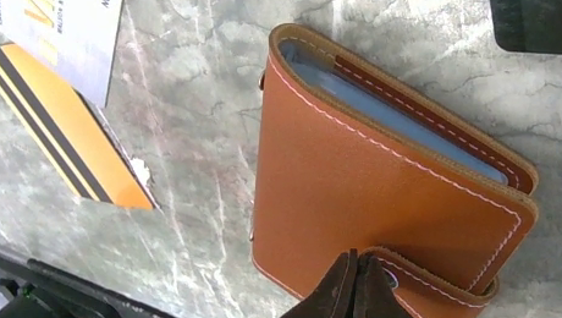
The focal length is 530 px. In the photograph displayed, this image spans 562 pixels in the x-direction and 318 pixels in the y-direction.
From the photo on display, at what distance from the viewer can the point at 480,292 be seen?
0.430ft

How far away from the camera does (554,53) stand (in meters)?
0.099

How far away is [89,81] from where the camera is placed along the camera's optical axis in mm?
223

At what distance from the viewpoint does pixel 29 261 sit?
488 mm

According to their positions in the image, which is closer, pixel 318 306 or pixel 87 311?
pixel 318 306

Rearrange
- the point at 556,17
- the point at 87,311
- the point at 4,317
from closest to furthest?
the point at 556,17 < the point at 87,311 < the point at 4,317

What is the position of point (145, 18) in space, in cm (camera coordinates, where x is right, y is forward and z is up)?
(-4.1, 17.9, 4.3)

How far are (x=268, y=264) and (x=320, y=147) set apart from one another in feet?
0.226

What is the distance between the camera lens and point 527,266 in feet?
0.451

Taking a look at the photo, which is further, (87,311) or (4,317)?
(4,317)

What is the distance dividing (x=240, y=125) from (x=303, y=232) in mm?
43

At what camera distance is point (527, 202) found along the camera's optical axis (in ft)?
0.355

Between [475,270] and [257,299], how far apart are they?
6.04 inches

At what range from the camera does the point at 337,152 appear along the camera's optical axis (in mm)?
134

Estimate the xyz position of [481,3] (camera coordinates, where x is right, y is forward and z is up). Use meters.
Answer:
(0.041, 0.105, 0.032)

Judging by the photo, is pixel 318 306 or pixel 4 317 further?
pixel 4 317

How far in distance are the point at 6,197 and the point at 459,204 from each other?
1.209 feet

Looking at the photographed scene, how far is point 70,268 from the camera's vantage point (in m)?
0.430

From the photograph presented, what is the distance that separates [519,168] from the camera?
11.4 centimetres

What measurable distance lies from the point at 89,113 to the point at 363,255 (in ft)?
0.494

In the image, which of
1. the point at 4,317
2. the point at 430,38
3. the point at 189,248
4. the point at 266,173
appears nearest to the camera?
the point at 430,38

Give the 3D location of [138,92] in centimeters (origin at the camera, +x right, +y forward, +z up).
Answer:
(-5.0, 20.9, 2.4)

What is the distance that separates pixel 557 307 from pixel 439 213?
54 mm
